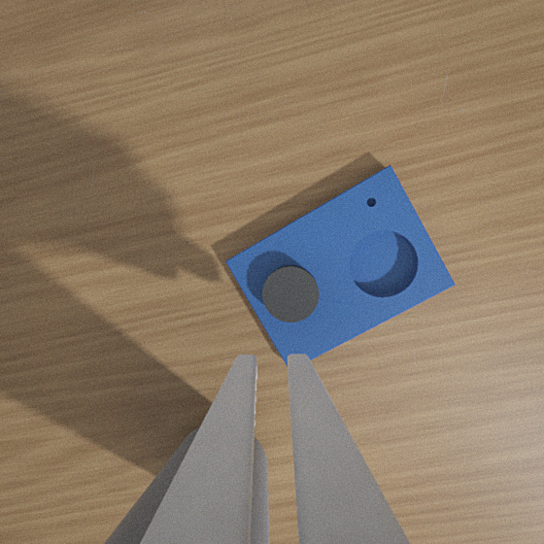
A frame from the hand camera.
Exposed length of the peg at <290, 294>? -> 0.8 centimetres
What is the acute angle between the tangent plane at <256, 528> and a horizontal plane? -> 84°
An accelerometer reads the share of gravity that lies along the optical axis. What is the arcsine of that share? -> 82°
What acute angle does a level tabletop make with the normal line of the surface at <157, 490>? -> 7°
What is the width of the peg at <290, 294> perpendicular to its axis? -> 2.5 centimetres
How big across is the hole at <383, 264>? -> 3.0 centimetres
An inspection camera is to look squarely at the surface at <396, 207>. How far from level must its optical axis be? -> 90°
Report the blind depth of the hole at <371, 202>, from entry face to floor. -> 0.4 centimetres
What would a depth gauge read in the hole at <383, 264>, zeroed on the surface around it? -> 0.7 centimetres
